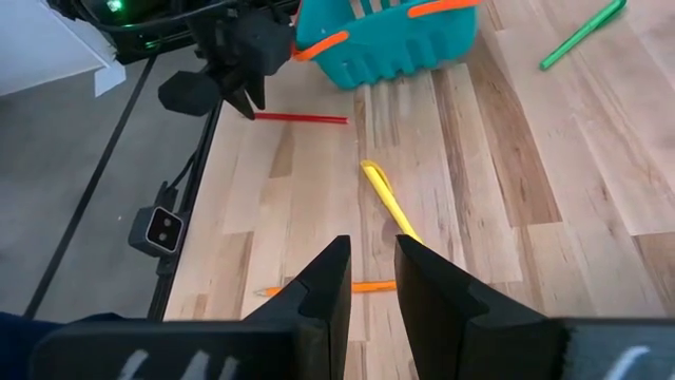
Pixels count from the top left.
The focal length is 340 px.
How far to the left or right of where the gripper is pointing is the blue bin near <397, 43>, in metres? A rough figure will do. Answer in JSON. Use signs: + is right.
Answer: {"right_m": 0.05}
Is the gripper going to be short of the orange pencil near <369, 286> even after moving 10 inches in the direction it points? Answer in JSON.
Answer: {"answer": false}
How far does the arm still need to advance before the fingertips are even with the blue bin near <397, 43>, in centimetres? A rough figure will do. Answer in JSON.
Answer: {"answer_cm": 31}
